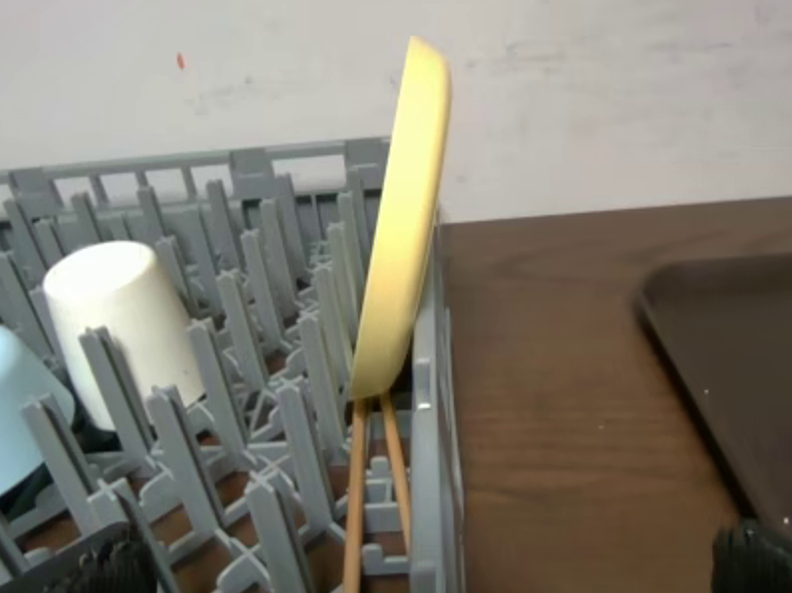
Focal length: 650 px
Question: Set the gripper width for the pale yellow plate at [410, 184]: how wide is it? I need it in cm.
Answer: 2.1 cm

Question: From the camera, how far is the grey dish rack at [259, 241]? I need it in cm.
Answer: 40.2 cm

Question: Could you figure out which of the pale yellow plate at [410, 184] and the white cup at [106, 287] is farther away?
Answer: The white cup

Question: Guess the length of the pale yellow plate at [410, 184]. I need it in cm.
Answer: 15.4 cm

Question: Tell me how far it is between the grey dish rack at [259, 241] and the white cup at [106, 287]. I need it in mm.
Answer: 105 mm

